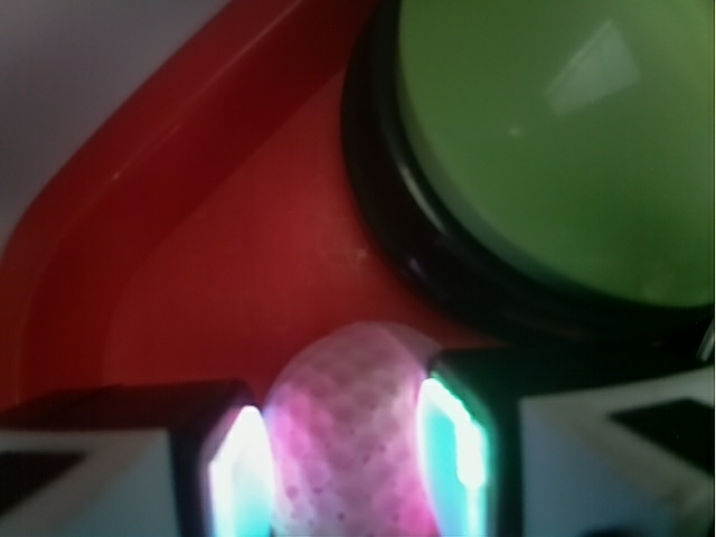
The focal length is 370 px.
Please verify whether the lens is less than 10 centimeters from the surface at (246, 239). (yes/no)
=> Yes
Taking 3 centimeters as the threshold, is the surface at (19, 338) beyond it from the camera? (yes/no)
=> Yes
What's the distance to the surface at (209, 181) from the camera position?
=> 7.9 centimeters
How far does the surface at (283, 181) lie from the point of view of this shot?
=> 7.9 centimeters
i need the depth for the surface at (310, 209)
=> 7.8 centimeters
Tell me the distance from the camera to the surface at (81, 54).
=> 8.1 centimeters
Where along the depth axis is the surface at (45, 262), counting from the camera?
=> 7.4 centimeters
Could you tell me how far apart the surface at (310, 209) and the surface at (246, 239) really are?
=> 1.5 centimeters
